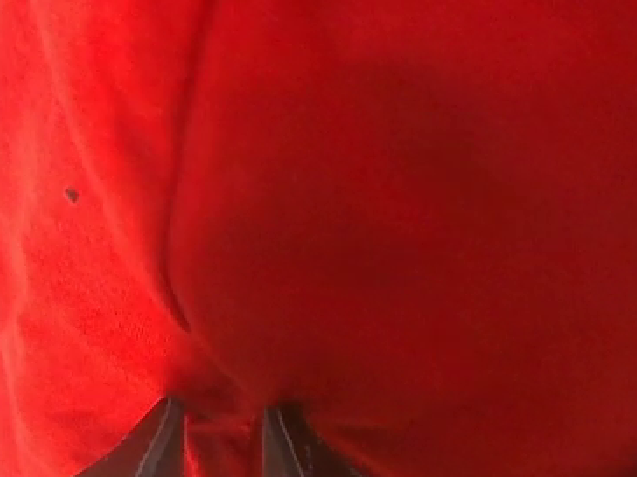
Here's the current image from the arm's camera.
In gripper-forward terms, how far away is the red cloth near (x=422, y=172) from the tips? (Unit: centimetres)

1.8 cm.

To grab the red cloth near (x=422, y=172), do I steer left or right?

Right.

